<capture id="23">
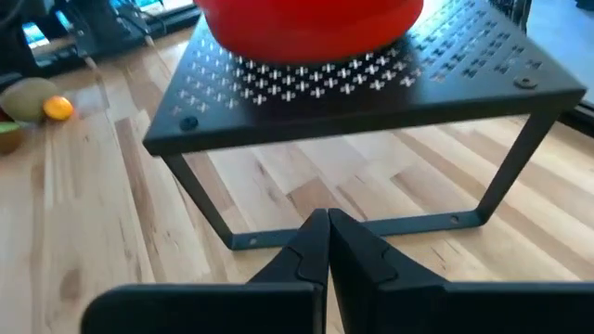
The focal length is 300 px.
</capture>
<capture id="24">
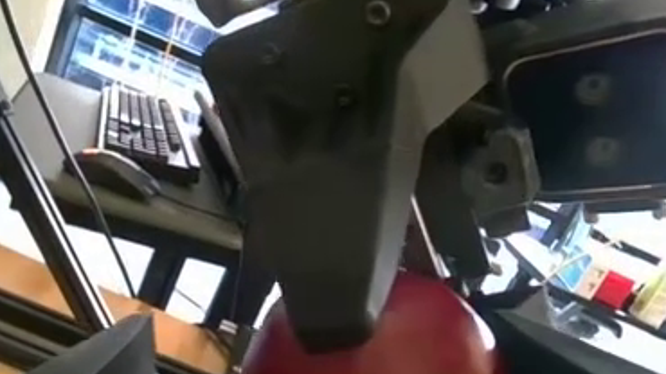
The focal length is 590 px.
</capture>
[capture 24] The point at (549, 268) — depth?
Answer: 225.8cm
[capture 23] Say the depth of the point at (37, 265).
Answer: 27.1cm
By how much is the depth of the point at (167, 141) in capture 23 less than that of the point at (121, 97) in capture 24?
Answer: 97.5cm
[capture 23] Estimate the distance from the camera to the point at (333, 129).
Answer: 15.2cm
